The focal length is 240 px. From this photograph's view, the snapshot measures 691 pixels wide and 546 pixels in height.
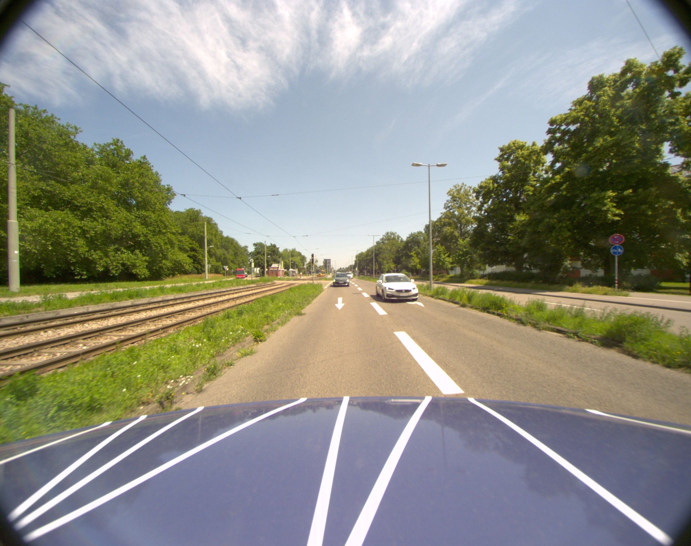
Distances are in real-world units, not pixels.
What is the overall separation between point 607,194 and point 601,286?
6.97 m

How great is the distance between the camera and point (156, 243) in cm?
3757

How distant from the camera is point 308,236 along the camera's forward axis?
93.7 feet

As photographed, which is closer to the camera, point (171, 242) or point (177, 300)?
point (177, 300)

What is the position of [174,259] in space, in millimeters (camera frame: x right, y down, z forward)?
(-32238, -3074, 45359)

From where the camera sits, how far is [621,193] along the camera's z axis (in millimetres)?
17452

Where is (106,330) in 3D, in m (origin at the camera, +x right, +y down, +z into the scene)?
(-6.81, 1.55, 6.88)

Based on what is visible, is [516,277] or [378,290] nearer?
[378,290]

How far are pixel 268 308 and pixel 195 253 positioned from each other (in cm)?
7422

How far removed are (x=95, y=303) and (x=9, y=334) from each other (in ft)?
13.0

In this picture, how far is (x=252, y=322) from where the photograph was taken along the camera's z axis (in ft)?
22.7

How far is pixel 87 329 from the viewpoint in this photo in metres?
7.02

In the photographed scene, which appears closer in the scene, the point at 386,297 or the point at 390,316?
the point at 390,316

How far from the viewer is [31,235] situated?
22.5 meters

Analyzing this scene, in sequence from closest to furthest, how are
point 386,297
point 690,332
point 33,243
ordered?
1. point 690,332
2. point 386,297
3. point 33,243

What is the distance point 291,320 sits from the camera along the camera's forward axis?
8.80 metres

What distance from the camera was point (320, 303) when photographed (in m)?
13.8

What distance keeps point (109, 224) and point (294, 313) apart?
107ft

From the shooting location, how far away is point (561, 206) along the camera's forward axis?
2228 cm

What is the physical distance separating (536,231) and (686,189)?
8.19 meters

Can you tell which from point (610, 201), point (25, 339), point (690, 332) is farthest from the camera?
point (610, 201)

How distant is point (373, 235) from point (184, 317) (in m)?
40.7

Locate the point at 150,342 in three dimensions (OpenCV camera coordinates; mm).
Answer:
(-4600, 1574, 5693)
